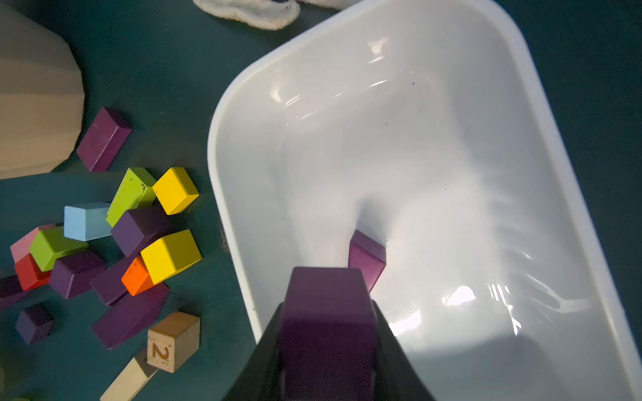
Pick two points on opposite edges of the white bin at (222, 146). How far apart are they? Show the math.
Physical size ≈ 16.2 cm
Edge pixels: (241, 293), (574, 174)
Size in the image = √((574 - 241)² + (293 - 174)²) = 354 px
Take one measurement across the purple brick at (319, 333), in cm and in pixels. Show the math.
Physical size ≈ 3.1 cm
Edge pixels: (278, 333), (378, 333)
Size in the image = 378 - 278 = 100 px
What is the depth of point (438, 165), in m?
0.16
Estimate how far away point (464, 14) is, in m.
0.10
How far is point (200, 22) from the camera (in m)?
0.21
